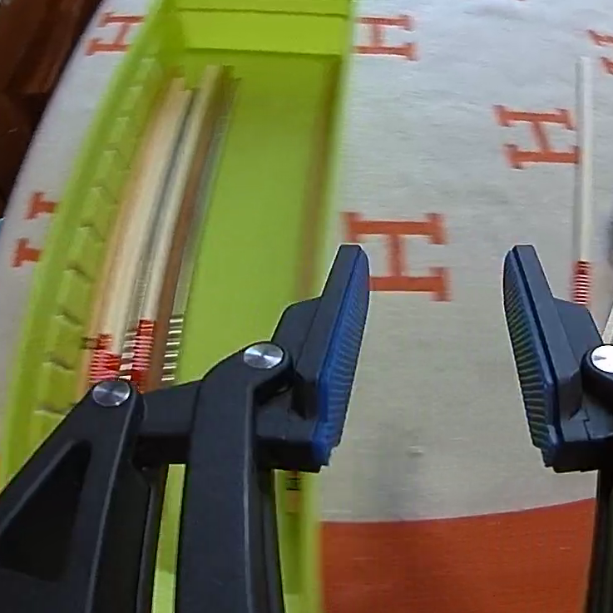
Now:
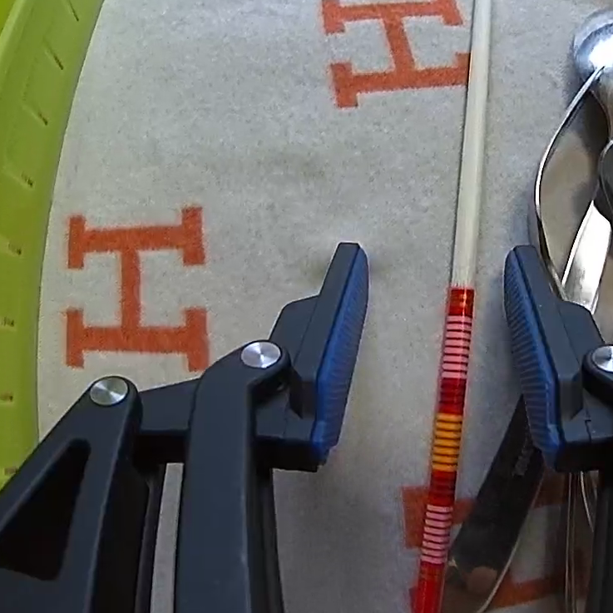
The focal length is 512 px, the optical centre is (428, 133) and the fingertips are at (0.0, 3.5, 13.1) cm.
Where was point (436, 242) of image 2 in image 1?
[568, 241]
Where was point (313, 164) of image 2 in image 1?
[501, 196]
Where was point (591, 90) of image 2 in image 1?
out of view
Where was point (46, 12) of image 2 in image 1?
[340, 84]
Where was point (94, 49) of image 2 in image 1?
[346, 111]
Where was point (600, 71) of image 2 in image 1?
out of view
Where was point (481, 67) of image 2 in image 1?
[586, 154]
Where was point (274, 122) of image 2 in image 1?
[476, 171]
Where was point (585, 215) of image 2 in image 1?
out of view
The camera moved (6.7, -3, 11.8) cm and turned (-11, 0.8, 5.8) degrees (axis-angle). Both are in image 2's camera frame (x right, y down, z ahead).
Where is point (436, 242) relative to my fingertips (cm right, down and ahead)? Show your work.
In image 1: (568, 241)
Lens distortion: too large to triangulate
Depth ≈ 13.3 cm
Right of the camera = (x − centre x) × depth ÷ focal length = (436 − 428) × 13.3 ÷ 512 = 0.2 cm
Down from the camera = (y − centre y) × depth ÷ focal length = (242 − 133) × 13.3 ÷ 512 = 2.8 cm
From the fingertips = (right, down, depth) − fingertips = (0.2, 2.8, 13.3) − (0.0, 3.5, 13.1) = (0.2, -0.7, 0.2) cm
Between the fingers? yes
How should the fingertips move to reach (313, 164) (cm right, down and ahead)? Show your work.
In image 1: (501, 196)
Lens distortion: small
Without the rotation = (501, 196) rotated by (11, -0.8, -5.8) degrees = (494, 90)
Parallax in x = 494 − 313 = 181 px
Pixels from centre = 494 − 428 = 66 px
Depth = (focal length × move right − pixels from centre × move ahead) ÷ parallax = (512 × 6.7 − 66 × 11.8) ÷ 181 = (3430.4 − 778.8) ÷ 181 = 2651.6 ÷ 181 = 14.6 cm
Right of the camera = (x − centre x) × depth ÷ focal length = (313 − 428) × 14.6 ÷ 512 = -3.3 cm
Down from the camera = (y − centre y) × depth ÷ focal length = (164 − 133) × 14.6 ÷ 512 = 0.9 cm
From the fingertips = (right, down, depth) − fingertips = (-3.3, 0.9, 14.6) − (0.0, 3.5, 13.1) = (-3.3, -2.6, 1.5) cm
Between the fingers? no
